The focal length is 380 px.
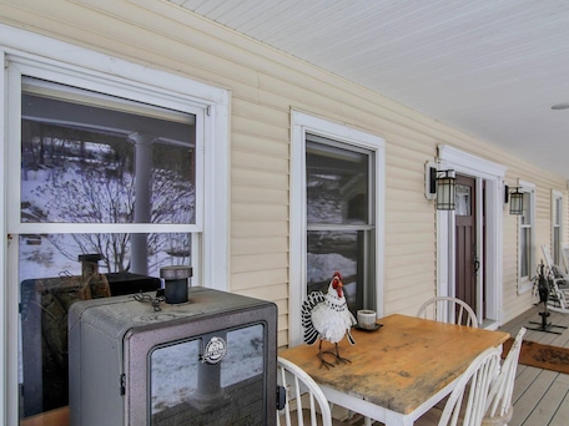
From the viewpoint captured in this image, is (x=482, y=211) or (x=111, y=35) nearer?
(x=111, y=35)

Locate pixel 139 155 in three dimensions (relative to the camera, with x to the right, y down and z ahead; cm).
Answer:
(-67, -27, 184)

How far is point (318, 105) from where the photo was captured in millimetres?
2671

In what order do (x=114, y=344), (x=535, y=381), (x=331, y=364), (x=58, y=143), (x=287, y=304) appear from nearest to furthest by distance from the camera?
(x=114, y=344)
(x=58, y=143)
(x=331, y=364)
(x=287, y=304)
(x=535, y=381)

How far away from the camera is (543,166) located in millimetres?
7153

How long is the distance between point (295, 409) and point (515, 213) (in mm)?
5009

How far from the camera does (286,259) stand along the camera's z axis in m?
2.42

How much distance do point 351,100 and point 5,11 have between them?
6.92ft

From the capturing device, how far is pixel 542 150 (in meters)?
5.54

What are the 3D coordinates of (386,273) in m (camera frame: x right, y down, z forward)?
(0.87, 0.52, 3.20)

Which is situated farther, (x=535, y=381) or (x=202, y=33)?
(x=535, y=381)

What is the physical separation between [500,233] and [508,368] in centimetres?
392

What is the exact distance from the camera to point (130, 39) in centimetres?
179

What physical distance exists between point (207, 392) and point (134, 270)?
0.78m

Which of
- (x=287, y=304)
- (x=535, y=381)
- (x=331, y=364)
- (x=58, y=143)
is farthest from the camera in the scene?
(x=535, y=381)

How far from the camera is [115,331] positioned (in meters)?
1.13

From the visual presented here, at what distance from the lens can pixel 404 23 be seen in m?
2.04

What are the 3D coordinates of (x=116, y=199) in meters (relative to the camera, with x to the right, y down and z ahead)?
(-0.74, -0.05, 1.75)

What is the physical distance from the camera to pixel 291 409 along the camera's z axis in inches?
93.0

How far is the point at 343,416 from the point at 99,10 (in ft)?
9.49

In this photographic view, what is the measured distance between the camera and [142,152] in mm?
1855

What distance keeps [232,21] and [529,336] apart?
5357 millimetres

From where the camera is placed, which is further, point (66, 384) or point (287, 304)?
point (287, 304)
